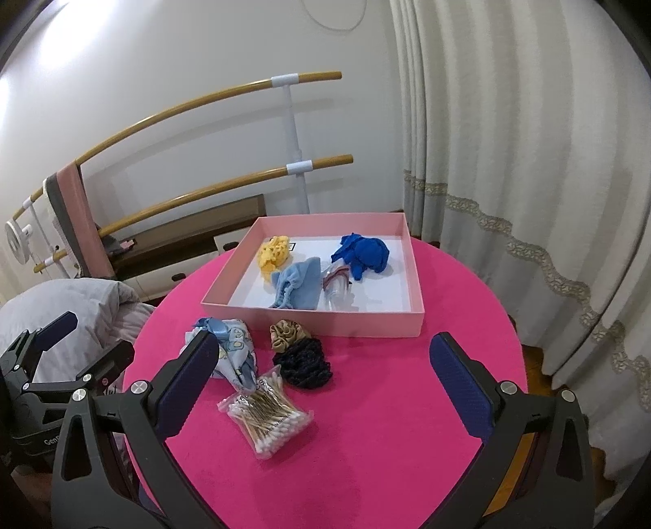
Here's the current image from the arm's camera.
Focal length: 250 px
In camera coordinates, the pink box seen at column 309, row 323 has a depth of 297 mm.
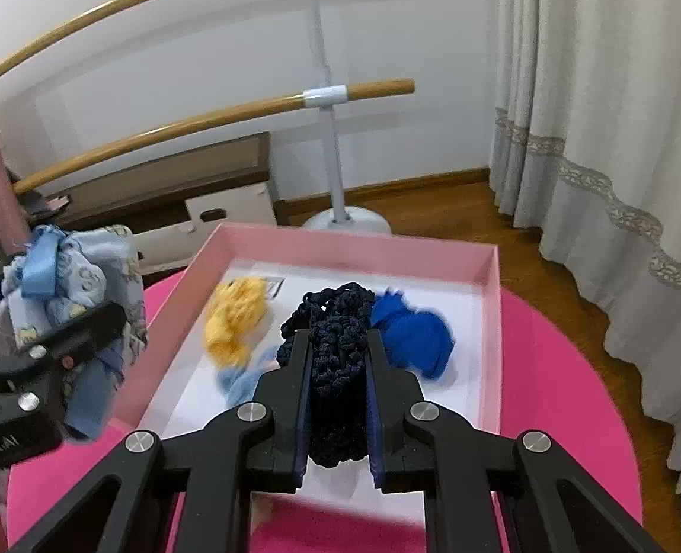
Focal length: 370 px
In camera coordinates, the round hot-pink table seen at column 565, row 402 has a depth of 248 mm.
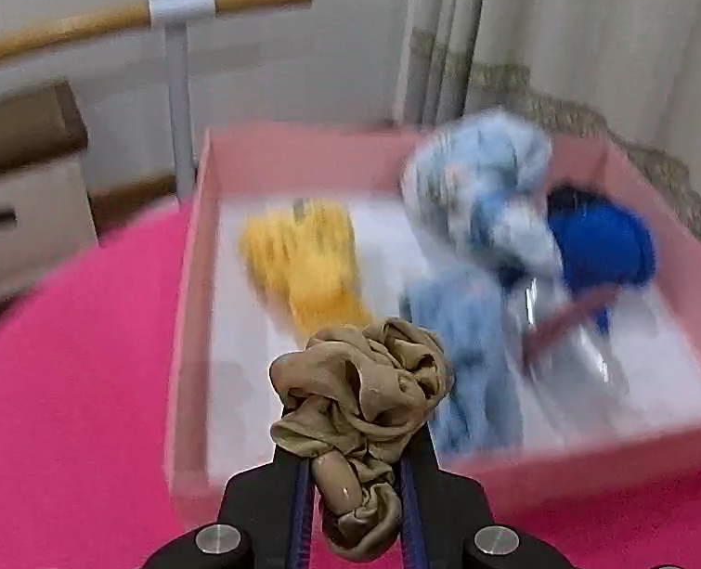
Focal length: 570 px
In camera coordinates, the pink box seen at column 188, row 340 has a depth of 269 mm.
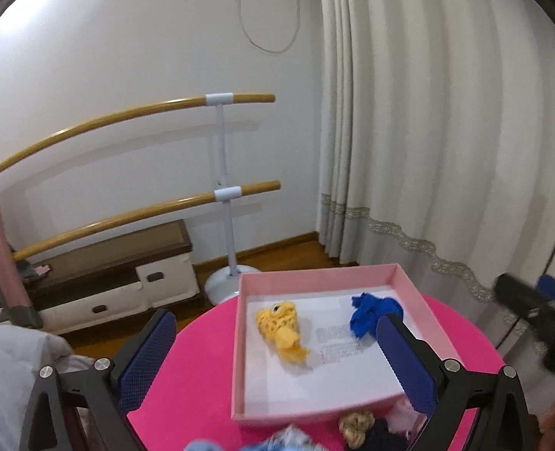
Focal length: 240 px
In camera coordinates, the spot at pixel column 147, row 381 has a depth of 66 mm.
